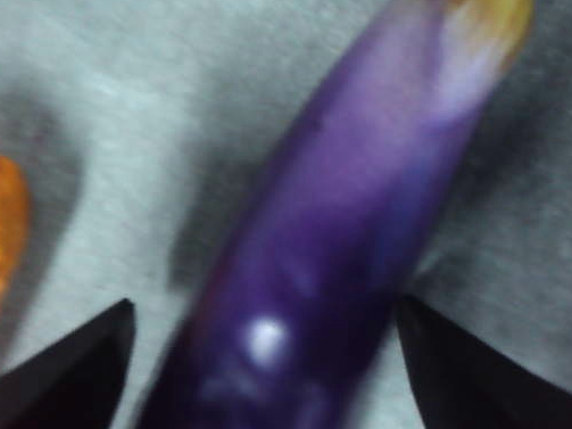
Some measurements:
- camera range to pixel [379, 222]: 9.2 cm.
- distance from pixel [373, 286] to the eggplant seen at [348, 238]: 1.1 cm.
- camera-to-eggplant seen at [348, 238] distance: 9.1 cm.
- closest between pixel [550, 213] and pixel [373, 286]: Pixel [373, 286].
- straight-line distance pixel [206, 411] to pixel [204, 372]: 0.6 cm.
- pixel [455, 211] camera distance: 12.3 cm.
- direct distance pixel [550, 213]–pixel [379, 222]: 5.1 cm.
